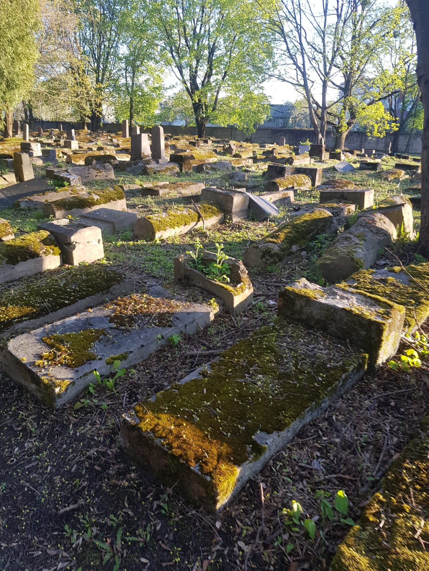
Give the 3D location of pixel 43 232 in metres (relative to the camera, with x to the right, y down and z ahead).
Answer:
(-2.60, -0.80, 5.55)

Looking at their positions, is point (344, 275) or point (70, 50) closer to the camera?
point (344, 275)

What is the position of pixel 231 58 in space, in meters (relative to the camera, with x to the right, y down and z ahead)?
(1.22, -16.39, 26.42)

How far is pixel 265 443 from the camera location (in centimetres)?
210

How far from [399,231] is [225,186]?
6520mm

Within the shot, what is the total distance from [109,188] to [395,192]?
8.77 metres

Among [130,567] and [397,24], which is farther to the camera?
[397,24]

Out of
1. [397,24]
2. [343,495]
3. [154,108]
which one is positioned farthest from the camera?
[154,108]

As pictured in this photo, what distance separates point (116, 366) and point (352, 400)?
1881mm

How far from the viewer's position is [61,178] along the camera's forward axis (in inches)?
429

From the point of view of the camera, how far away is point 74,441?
8.56ft

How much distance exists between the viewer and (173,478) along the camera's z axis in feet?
6.81

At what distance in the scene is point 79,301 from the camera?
4.06m

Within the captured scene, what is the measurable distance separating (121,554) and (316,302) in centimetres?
212

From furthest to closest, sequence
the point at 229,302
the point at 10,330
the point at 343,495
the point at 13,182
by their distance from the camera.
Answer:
the point at 13,182, the point at 229,302, the point at 10,330, the point at 343,495

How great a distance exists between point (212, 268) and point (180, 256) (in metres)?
0.61

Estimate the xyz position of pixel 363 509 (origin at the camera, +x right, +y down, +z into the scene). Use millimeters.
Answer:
(714, 1078, 1761)

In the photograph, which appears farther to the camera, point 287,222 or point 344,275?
point 287,222

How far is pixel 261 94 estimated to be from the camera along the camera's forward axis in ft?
86.1

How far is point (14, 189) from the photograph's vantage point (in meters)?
10.3

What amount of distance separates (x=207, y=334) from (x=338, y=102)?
24107 mm

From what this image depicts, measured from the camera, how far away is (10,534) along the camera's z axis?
206cm

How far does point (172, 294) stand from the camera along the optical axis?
13.6 ft
